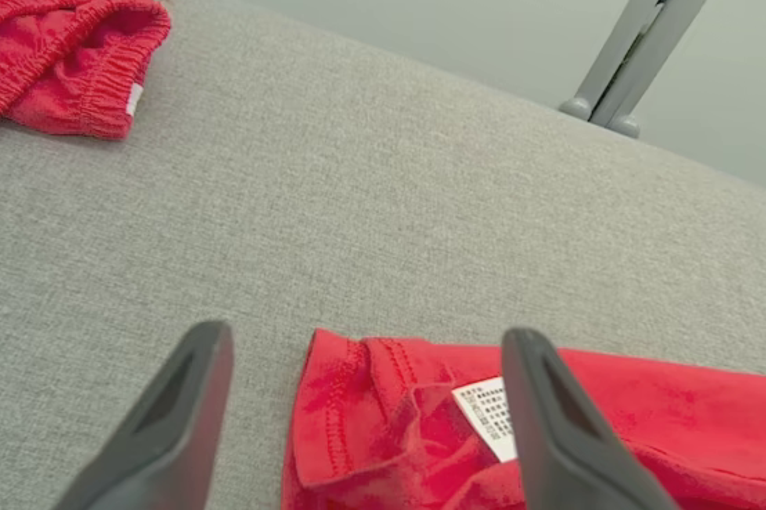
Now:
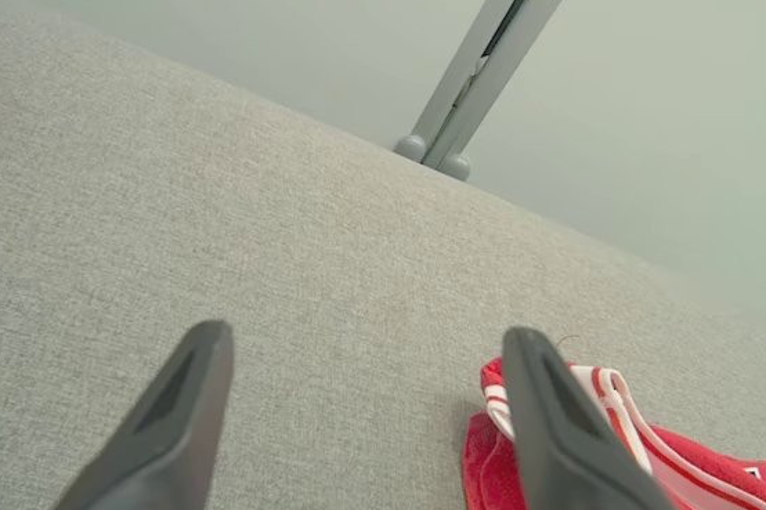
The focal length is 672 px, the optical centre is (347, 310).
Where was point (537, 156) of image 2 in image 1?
[716, 113]
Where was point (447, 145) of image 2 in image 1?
[614, 106]
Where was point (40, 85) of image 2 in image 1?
[236, 69]
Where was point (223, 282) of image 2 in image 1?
[430, 260]
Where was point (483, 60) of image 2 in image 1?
[658, 7]
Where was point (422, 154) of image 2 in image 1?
[587, 116]
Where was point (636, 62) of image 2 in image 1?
out of view
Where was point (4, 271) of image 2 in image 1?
[230, 255]
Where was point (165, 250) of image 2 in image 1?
[373, 229]
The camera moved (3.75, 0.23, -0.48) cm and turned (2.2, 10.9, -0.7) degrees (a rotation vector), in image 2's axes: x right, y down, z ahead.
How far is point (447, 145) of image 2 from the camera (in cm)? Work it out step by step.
Same point in image 1: (614, 106)
Lens distortion: small
Corrected for the turn = (614, 106) rotated by (-2.2, -10.9, 0.7) degrees = (475, 146)
Disparity in x = 475 − 447 = 28 px
Pixels from centre = 475 − 347 = 128 px
Depth = (focal length × move right − pixels from centre × move ahead) / disparity = (672 × 3.75 − 128 × (-0.48)) / 28 = (2520 − (-61.44)) / 28 = 2581.44 / 28 = 92.2 cm
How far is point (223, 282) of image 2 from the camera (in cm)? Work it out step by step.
Same point in image 1: (430, 260)
Lens distortion: small
Corrected for the turn = (430, 260) rotated by (-2.2, -10.9, 0.7) degrees = (302, 286)
Disparity in x = 302 − 223 = 79 px
Pixels from centre = 302 − 347 = -45 px
Depth = (focal length × move right − pixels from centre × move ahead) / disparity = (672 × 3.75 − (-45) × (-0.48)) / 79 = (2520 − 21.6) / 79 = 2498.4 / 79 = 31.6 cm
